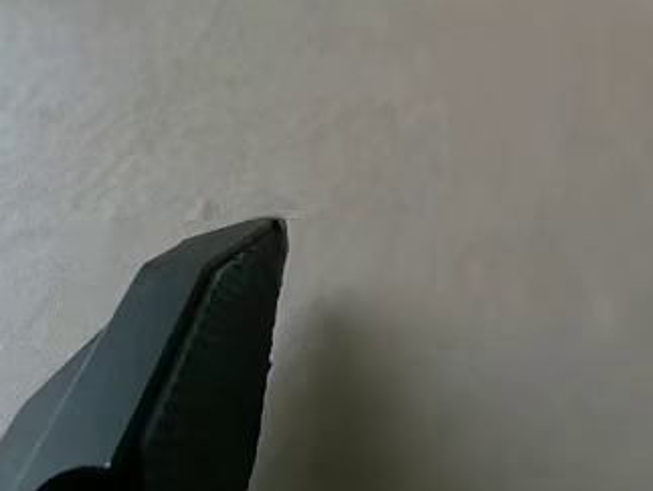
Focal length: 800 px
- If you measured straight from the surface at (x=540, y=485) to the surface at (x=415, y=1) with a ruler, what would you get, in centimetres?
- 9.7 cm
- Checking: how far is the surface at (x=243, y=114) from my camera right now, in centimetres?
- 14.1 cm
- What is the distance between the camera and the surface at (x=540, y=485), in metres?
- 0.095 m
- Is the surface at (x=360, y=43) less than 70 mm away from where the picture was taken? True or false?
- false
